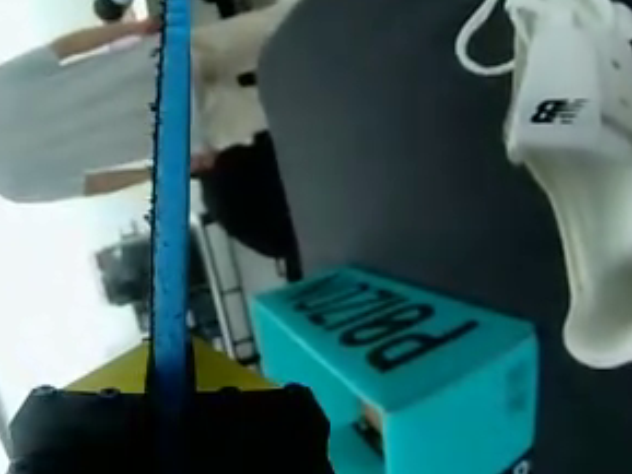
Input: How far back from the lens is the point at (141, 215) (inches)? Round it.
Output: 116
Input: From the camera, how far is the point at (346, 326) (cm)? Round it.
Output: 48
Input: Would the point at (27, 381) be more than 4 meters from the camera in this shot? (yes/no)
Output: no
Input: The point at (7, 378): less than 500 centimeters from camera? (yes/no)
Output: yes
